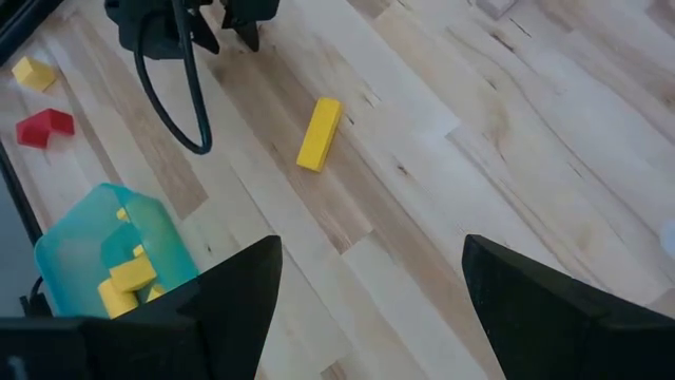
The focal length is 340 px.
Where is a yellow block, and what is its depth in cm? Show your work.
Pixel: (324, 121)
Endpoints: (307, 168), (332, 100)
Apparent span = sqrt((332 - 307)**2 + (168 - 100)**2) = 72 px
True span ~ 7.6 cm
Distance = focal length * true span / apparent span = 340 * 7.6 / 72 = 35.9 cm
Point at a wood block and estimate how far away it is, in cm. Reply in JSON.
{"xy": [120, 302], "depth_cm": 38.5}
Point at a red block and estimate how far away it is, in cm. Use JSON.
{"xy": [50, 120], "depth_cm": 44.5}
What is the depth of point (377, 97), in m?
0.360
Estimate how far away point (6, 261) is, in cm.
46.9
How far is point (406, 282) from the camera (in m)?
0.328
